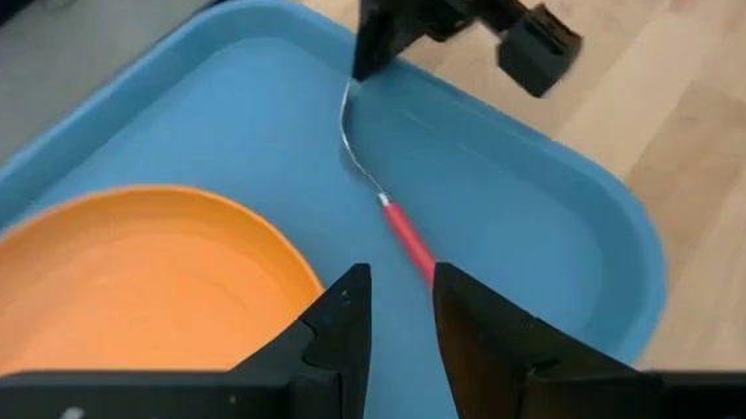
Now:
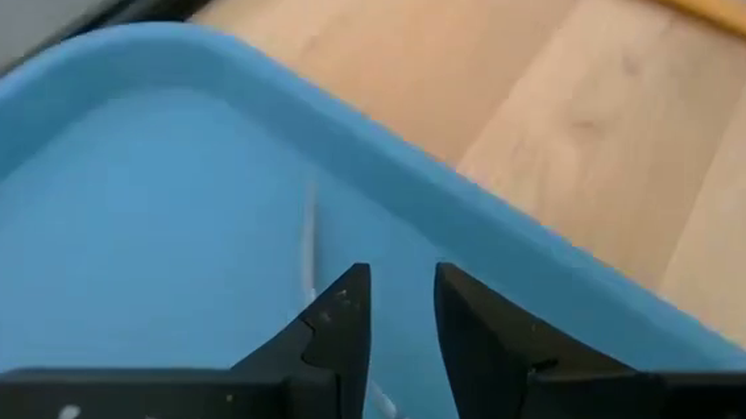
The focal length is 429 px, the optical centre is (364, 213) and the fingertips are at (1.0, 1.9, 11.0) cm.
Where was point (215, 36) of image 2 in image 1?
[291, 3]
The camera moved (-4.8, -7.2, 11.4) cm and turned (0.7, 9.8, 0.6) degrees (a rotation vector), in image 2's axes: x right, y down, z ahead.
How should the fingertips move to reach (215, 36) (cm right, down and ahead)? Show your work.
Match in image 1: (291, 3)
Lens distortion: small
With the camera's turn undone = (291, 3) rotated by (-0.7, -9.8, -0.6) degrees = (211, 1)
Shift in y = 1 − 36 = -35 px
Pixels from centre = 1 − 213 = -212 px
Depth = (focal length × move down − pixels from centre × move ahead) ÷ shift = (429 × (-7.2) − (-212) × 11.4) ÷ (-35) = (-3088.8 − (-2416.8)) ÷ (-35) = -672 ÷ (-35) = 19.2 cm
Right of the camera = (x − centre x) × depth ÷ focal length = (215 − 364) × 19.2 ÷ 429 = -6.7 cm
Down from the camera = (y − centre y) × depth ÷ focal length = (36 − 213) × 19.2 ÷ 429 = -7.9 cm
From the fingertips = (right, down, depth) − fingertips = (-6.7, -7.9, 19.2) − (1.0, 1.9, 11.0) = (-7.7, -9.8, 8.2) cm
Between the fingers? no
